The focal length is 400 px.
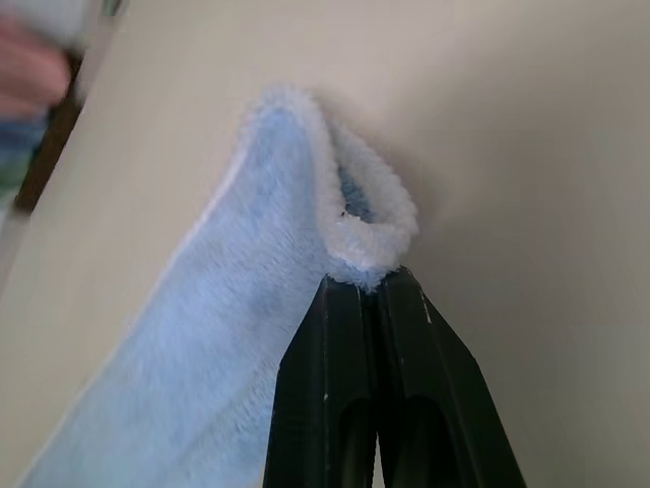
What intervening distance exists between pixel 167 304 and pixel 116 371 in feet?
0.229

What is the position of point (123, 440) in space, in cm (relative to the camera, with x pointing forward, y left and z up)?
(20.8, 10.3, -10.4)

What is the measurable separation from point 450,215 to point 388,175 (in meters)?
0.019

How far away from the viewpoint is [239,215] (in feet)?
0.482

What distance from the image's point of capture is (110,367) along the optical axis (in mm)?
230

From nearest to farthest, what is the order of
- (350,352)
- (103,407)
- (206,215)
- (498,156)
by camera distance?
1. (350,352)
2. (498,156)
3. (206,215)
4. (103,407)

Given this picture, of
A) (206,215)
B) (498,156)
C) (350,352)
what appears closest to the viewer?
(350,352)

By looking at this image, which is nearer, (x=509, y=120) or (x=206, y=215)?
(x=509, y=120)

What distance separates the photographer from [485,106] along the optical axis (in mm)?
98

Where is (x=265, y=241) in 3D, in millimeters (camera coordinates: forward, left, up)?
(133, 18, 1)

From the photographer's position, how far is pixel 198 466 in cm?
14.8

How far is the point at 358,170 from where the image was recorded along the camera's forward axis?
0.107m

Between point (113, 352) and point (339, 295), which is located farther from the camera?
point (113, 352)

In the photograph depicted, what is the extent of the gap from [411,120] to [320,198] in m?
0.034

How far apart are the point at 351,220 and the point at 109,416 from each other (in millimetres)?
211

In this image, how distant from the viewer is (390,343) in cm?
6.6

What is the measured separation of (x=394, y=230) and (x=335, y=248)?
17 mm

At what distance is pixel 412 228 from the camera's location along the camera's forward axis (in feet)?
0.314

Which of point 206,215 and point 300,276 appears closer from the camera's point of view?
point 300,276

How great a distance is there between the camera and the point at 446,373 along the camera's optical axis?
0.061m

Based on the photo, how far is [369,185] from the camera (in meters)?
0.104

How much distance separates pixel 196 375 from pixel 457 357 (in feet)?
0.412

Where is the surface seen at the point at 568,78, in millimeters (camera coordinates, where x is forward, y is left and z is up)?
(88, -55, 36)
